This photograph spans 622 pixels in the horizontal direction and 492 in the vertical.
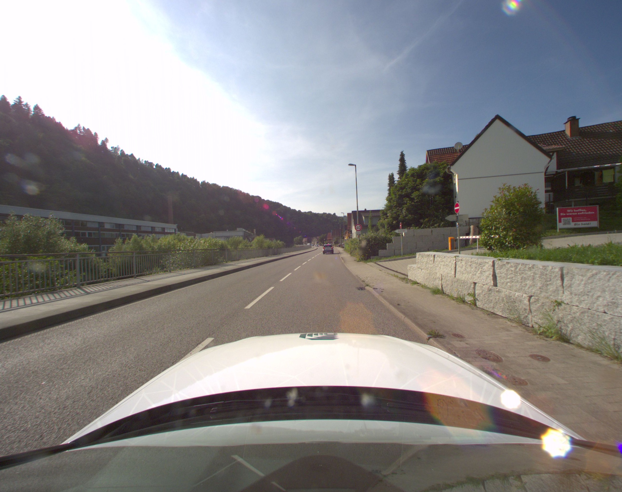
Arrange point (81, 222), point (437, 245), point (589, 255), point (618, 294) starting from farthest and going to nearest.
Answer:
point (81, 222) > point (437, 245) > point (589, 255) > point (618, 294)

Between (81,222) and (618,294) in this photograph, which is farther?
(81,222)

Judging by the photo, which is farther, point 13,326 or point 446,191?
point 446,191

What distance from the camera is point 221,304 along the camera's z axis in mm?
6218

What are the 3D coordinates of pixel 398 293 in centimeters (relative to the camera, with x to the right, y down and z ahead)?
(240, 139, 667)

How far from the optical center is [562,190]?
60.4 ft

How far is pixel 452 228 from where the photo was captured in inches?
680

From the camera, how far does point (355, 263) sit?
727 inches

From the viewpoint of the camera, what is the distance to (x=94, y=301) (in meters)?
6.03

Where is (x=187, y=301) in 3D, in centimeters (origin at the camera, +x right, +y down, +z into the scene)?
(-361, 158, 655)

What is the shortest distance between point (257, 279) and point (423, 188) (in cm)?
1597

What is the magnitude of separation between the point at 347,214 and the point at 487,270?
72.6 metres

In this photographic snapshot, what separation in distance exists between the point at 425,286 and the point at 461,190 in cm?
1448

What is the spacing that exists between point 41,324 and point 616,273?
912 centimetres

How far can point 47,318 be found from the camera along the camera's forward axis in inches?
186

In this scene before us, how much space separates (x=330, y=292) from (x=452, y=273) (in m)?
3.55

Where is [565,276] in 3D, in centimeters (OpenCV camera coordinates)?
(343, 43, 319)

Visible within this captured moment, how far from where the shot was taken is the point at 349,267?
51.4 feet

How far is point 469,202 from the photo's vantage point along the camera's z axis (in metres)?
17.9

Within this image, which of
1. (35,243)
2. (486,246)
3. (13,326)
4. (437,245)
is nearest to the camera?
(13,326)

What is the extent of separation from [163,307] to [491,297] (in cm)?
748

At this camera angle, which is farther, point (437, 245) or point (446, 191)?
point (446, 191)

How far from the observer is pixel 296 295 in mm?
7151
